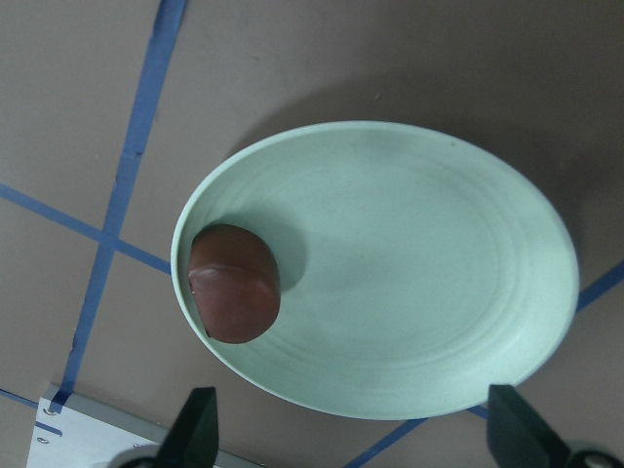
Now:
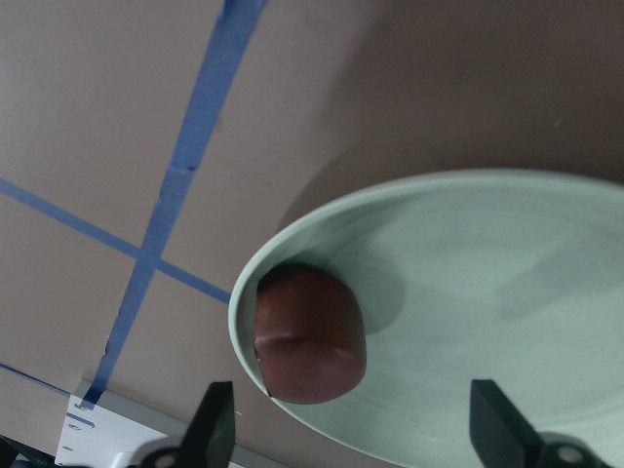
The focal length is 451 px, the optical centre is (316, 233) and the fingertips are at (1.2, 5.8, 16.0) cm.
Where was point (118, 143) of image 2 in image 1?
[82, 137]
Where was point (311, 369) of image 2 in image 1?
[236, 301]
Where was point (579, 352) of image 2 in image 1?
[444, 282]
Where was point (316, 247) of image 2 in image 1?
[235, 208]
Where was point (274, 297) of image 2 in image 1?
[204, 245]
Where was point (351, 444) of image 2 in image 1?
[287, 396]
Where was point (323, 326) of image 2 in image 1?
[243, 260]
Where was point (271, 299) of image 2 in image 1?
[201, 246]
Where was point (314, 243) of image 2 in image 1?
[233, 204]
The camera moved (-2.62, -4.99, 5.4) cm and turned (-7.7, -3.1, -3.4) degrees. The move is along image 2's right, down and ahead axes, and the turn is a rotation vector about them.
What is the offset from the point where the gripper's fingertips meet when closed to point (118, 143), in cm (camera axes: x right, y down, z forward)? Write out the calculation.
Same point in image 1: (82, 137)
Lens distortion: small
Without the rotation = (82, 137) rotated by (7.7, 3.1, 3.4) degrees = (111, 61)
Disparity in y = 61 - 143 = -82 px
Pixels from centre = 61 - 233 = -172 px
Depth = (focal length * move down - pixels from centre * move ahead) / disparity = (451 * (-4.99) - (-172) * 5.4) / (-82) = (-2250.49 - (-928.8)) / (-82) = -1321.69 / (-82) = 16.1 cm
Right of the camera = (x - centre x) * depth / focal length = (118 - 316) * 16.1 / 451 = -7.1 cm
Down from the camera = (y - centre y) * depth / focal length = (143 - 233) * 16.1 / 451 = -3.2 cm
From the fingertips = (right, down, depth) - fingertips = (-7.1, -3.2, 16.1) - (1.2, 5.8, 16.0) = (-8.3, -9.0, 0.1) cm
Would closing now pinch that exact spot? no
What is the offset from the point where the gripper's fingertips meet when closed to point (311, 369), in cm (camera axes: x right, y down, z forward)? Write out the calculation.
Same point in image 1: (236, 301)
Lens distortion: small
Without the rotation = (236, 301) rotated by (7.7, 3.1, 3.4) degrees = (260, 236)
Disparity in y = 236 - 369 = -133 px
Pixels from centre = 236 - 233 = 3 px
Depth = (focal length * move down - pixels from centre * move ahead) / disparity = (451 * (-4.99) - 3 * 5.4) / (-133) = (-2250.49 - 16.2) / (-133) = -2266.69 / (-133) = 17.0 cm
Right of the camera = (x - centre x) * depth / focal length = (311 - 316) * 17.0 / 451 = -0.2 cm
Down from the camera = (y - centre y) * depth / focal length = (369 - 233) * 17.0 / 451 = 5.1 cm
From the fingertips = (right, down, depth) - fingertips = (-0.2, 5.1, 17.0) - (1.2, 5.8, 16.0) = (-1.4, -0.7, 1.0) cm
Would closing now pinch that exact spot? maybe
